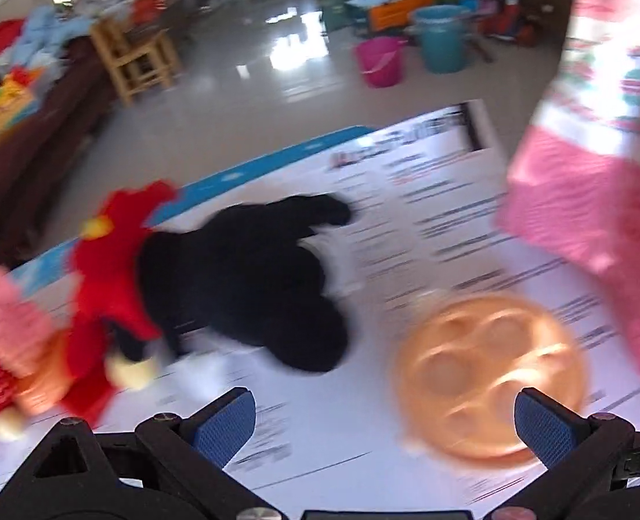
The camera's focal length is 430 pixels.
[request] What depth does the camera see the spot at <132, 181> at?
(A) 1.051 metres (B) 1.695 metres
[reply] B
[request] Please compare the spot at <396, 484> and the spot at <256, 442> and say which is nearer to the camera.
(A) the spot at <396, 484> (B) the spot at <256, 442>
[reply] A
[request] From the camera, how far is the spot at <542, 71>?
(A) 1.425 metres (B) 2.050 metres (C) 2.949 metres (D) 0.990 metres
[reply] A
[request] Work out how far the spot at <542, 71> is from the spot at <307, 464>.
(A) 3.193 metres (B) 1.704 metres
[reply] B
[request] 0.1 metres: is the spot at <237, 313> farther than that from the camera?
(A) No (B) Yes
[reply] B
